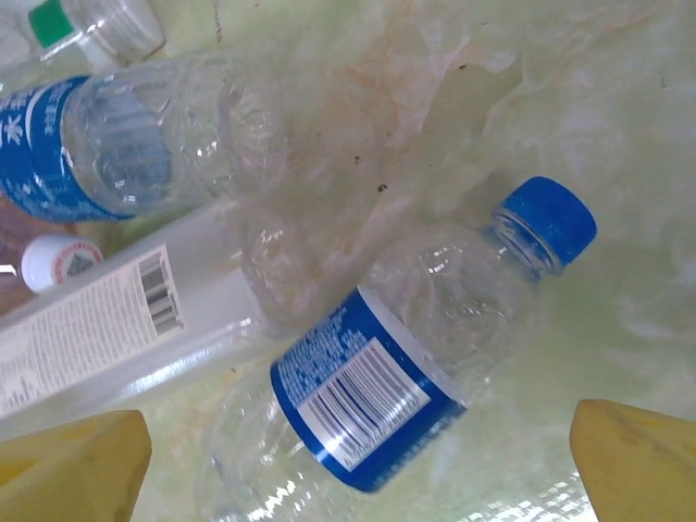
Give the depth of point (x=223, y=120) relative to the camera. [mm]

160 millimetres

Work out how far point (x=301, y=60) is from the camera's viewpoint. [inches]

8.2 inches

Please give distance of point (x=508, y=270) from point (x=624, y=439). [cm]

6.8 centimetres

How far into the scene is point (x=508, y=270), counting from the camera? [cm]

13.6 centimetres

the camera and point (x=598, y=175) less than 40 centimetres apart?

yes

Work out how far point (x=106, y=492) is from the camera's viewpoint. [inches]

3.1 inches

